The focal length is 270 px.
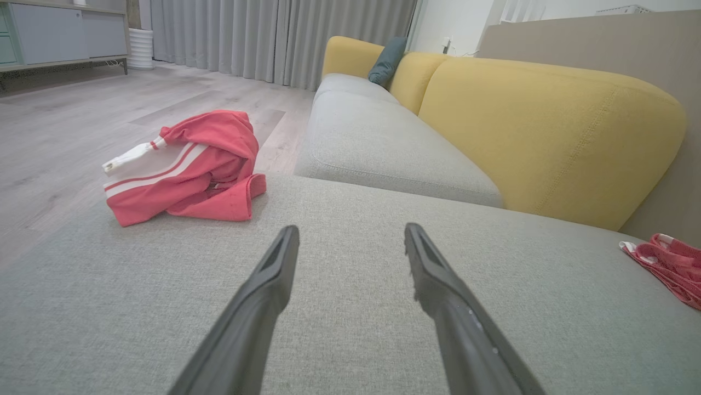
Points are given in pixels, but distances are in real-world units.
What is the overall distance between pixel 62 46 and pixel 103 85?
31.7cm

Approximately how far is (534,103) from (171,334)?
92.0 cm

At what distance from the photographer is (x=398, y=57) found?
2.19 m

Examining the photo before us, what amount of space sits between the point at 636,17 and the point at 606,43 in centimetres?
10.1

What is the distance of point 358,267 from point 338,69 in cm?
273.6

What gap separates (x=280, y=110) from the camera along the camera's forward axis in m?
2.29

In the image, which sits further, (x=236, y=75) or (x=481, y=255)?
(x=236, y=75)

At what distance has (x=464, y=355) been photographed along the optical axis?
0.197 ft

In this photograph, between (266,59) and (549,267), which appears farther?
(266,59)

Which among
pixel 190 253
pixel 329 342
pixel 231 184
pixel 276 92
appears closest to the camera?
pixel 329 342

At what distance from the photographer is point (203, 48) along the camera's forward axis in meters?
3.19

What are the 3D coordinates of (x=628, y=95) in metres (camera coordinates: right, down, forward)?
(0.605, -0.249, 0.548)

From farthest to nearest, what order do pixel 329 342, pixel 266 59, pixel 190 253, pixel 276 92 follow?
pixel 266 59 > pixel 276 92 > pixel 190 253 > pixel 329 342

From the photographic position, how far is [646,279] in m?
0.39

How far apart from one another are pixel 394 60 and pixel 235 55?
2.18 meters

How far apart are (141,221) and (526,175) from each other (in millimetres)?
828

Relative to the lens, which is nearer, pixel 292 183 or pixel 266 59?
pixel 292 183

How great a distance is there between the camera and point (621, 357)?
248mm

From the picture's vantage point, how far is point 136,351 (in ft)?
0.58

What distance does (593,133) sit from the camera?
58.0 cm

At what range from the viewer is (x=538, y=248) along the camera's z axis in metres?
0.39

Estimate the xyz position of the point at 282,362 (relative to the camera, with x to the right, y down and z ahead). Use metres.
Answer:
(-0.049, 0.111, 0.191)

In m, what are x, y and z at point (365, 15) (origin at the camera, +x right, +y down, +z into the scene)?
(0.168, -2.319, 3.131)
